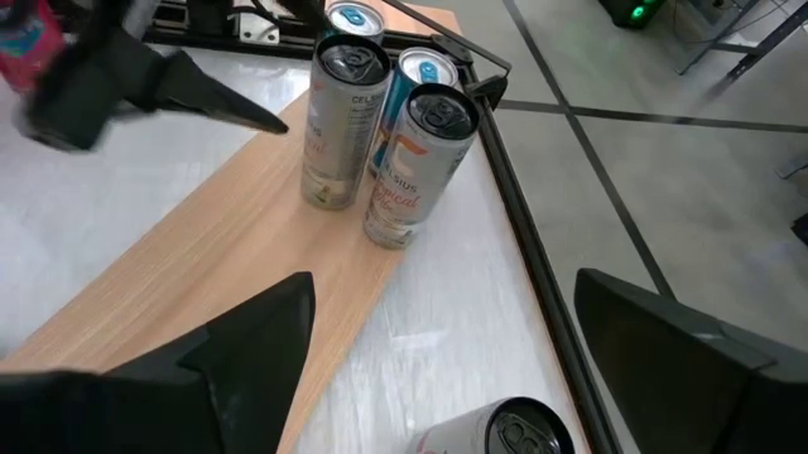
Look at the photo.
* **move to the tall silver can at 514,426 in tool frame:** Right 5.6cm, then down 13.8cm, then forward 8.5cm.
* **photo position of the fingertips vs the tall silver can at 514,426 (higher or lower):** Higher.
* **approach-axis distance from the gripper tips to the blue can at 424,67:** 27.1cm.
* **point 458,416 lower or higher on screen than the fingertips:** Lower.
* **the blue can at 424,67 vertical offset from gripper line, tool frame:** Up 6.1cm.
